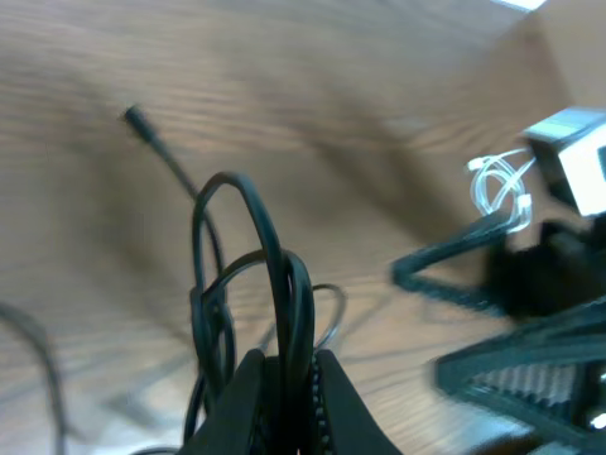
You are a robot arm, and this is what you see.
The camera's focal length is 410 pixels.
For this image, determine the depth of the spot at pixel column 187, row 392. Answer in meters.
0.341 meters

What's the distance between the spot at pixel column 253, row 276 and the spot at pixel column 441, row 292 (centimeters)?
19.2 centimeters

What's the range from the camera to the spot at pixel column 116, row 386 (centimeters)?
31.6 centimeters

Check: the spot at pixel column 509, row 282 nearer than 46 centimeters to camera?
Yes

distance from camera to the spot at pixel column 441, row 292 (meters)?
0.268 meters

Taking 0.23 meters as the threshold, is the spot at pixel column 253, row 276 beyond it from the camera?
Yes

